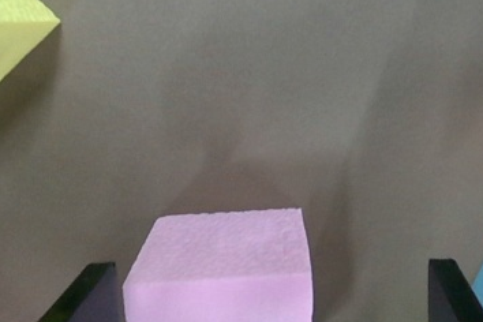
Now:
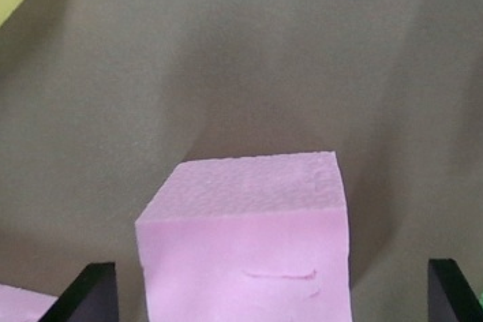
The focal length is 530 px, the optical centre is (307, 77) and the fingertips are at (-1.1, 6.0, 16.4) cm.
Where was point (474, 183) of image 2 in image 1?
[425, 237]
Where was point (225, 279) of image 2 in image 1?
out of view
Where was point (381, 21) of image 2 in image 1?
[345, 92]
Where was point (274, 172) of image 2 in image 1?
[246, 231]
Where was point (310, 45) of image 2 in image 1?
[281, 113]
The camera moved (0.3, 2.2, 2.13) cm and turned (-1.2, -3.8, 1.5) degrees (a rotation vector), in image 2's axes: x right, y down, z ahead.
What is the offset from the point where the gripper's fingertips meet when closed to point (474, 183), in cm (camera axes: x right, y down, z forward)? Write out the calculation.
Same point in image 1: (425, 237)
Lens distortion: small
Corrected for the turn = (425, 237) rotated by (1.2, 3.8, -1.5) degrees = (466, 224)
Disparity in y = 224 - 183 = 41 px
Pixels from centre = 224 - 77 = 147 px
Depth = (focal length × move down - pixels from centre × move ahead) / disparity = (530 × 2.2 - 147 × 2.13) / 41 = (1166 - 313.11) / 41 = 852.89 / 41 = 20.8 cm
Right of the camera = (x - centre x) × depth / focal length = (474 - 307) × 20.8 / 530 = 6.6 cm
Down from the camera = (y - centre y) × depth / focal length = (183 - 77) × 20.8 / 530 = 4.2 cm
Offset = (right, down, depth) - fingertips = (6.6, 4.2, 20.8) - (-1.1, 6.0, 16.4) = (7.7, -1.8, 4.4) cm
Between the fingers? no
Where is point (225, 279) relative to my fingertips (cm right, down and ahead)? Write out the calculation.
Same point in image 1: out of view, so can't triangulate
Depth ≈ 14.3 cm
Right of the camera = (x - centre x) × depth / focal length = (225 - 307) × 14.3 / 530 = -2.2 cm
Down from the camera = (y - centre y) × depth / focal length = (279 - 77) × 14.3 / 530 = 5.5 cm
Offset = (right, down, depth) - fingertips = (-2.2, 5.5, 14.3) - (-1.1, 6.0, 16.4) = (-1.1, -0.5, -2.1) cm
Between the fingers? yes
